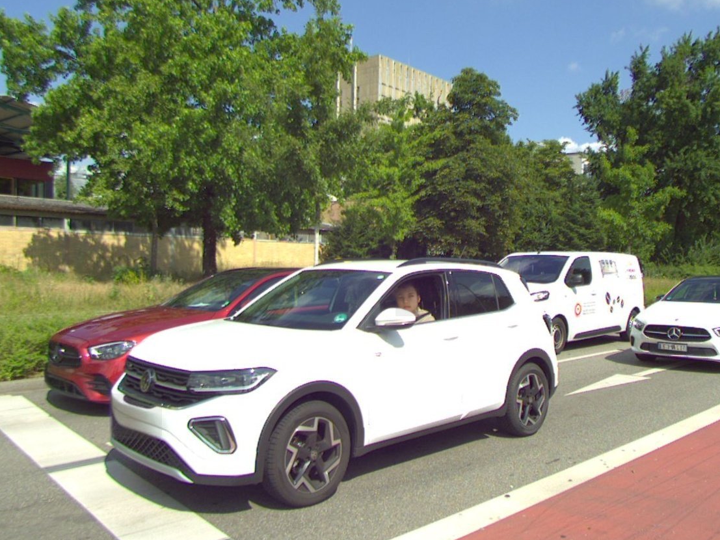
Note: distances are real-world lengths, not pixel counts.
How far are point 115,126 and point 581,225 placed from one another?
33832 mm

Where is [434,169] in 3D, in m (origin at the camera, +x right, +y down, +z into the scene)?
(3.90, -5.08, 33.93)

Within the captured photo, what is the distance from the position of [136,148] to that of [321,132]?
6962 millimetres

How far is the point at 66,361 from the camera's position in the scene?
6.71 metres

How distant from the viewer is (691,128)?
1823 inches

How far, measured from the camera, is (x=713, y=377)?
29.9 feet

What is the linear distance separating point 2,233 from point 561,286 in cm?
2288

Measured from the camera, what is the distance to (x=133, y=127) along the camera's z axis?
1593 centimetres

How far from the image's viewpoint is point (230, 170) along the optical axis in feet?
53.9

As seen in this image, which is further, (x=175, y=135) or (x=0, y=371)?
(x=175, y=135)

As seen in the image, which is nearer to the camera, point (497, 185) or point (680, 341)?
point (680, 341)

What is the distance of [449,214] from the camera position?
33.4 m

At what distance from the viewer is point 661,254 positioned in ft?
166

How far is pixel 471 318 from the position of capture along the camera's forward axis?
531 cm

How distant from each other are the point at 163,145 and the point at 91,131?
3.04m

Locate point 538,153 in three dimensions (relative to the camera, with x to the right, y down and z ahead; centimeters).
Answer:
(1435, -904, 5179)

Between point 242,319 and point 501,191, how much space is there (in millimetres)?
29700

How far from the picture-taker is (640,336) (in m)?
10.3

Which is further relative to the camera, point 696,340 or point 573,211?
point 573,211

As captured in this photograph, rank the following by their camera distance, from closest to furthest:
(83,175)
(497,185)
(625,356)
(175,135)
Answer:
(625,356)
(175,135)
(83,175)
(497,185)

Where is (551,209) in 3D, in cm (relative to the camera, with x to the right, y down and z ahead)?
(1372, -419, 4616)

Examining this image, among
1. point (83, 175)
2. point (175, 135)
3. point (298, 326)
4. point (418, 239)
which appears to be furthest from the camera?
point (418, 239)

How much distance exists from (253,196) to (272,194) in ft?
1.77
